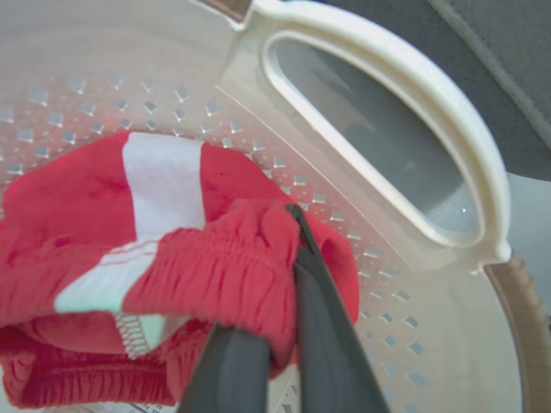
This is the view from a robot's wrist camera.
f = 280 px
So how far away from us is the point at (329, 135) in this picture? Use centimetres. about 10.2 centimetres
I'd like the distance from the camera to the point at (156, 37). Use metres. about 0.090 metres
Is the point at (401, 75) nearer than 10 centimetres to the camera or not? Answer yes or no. yes
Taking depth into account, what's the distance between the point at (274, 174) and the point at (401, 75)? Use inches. about 2.6 inches
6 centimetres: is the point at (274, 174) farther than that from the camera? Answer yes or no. yes
